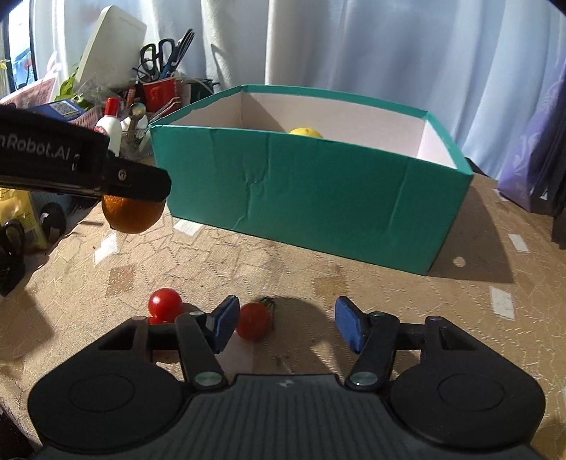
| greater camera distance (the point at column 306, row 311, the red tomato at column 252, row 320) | point at column 306, row 311 |
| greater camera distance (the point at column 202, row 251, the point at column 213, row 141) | point at column 202, row 251 |
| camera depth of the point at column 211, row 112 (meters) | 0.306 |
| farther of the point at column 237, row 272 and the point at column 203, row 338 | point at column 237, row 272 |
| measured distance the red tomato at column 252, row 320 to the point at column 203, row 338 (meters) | 0.096 |
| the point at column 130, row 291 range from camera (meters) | 0.205 |
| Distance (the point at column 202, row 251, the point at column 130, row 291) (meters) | 0.080 |
